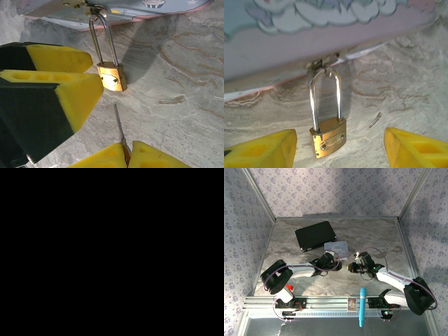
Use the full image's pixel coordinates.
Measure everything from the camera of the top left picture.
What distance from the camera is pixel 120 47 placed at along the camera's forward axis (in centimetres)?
18.4

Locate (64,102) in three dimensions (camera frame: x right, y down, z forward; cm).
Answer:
(-2.7, 1.1, 10.5)

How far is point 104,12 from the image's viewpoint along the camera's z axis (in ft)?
0.48

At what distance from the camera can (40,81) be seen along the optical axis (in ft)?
0.35

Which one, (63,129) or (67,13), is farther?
(67,13)

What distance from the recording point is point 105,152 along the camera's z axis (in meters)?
0.08

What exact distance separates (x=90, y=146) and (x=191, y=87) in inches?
5.62

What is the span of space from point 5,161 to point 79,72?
0.328ft

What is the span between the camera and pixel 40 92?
9.9 cm

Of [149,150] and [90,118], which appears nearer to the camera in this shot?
[149,150]

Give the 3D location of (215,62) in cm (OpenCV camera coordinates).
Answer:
(7.5, -1.6, 12.1)

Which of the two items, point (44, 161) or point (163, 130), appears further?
point (44, 161)

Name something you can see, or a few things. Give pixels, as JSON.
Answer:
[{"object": "key", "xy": [118, 124]}]

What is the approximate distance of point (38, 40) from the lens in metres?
0.32

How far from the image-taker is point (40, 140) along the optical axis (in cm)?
11.0

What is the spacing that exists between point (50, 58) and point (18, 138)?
89 mm

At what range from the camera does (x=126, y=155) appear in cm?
7.6

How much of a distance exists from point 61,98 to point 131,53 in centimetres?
9.5
